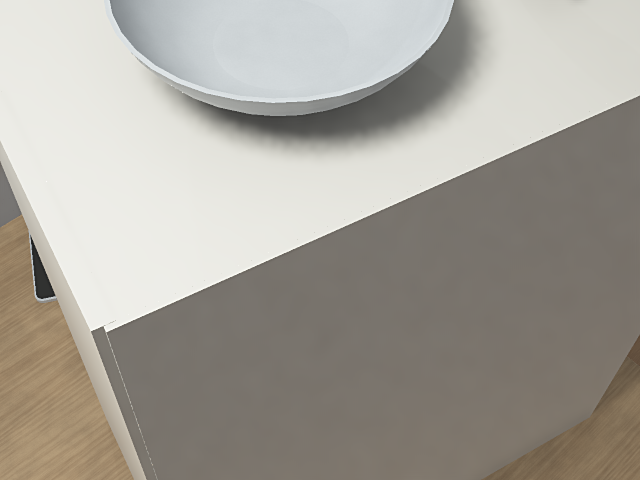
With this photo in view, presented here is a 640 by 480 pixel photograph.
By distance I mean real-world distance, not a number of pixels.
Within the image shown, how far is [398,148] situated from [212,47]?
0.127m

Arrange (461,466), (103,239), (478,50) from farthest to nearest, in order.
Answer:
1. (461,466)
2. (478,50)
3. (103,239)

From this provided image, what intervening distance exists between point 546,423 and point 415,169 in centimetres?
56.0

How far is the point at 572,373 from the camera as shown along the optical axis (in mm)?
848

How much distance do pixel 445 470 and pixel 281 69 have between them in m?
0.511

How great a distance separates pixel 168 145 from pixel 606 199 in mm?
293

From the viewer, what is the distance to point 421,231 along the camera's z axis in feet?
1.593

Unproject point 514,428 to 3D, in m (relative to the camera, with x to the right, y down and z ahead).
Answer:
(0.195, 0.189, 0.887)

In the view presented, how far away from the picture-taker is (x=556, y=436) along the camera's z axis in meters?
1.004

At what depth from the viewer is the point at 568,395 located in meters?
0.900

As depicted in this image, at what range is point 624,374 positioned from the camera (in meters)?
1.053

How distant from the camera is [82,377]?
1039 mm

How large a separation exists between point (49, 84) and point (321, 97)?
0.169 m

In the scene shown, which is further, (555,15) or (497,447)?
(497,447)

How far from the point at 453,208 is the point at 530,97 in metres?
0.078

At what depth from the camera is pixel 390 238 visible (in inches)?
18.64

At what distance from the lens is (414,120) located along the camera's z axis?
0.485 metres

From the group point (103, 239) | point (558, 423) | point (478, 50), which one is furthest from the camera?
point (558, 423)

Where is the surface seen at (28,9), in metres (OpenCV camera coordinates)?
(-0.176, -0.139, 0.535)

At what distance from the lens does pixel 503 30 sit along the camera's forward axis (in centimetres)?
53.0

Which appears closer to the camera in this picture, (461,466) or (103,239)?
(103,239)

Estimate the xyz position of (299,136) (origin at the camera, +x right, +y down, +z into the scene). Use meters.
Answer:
(-0.011, -0.056, 0.476)
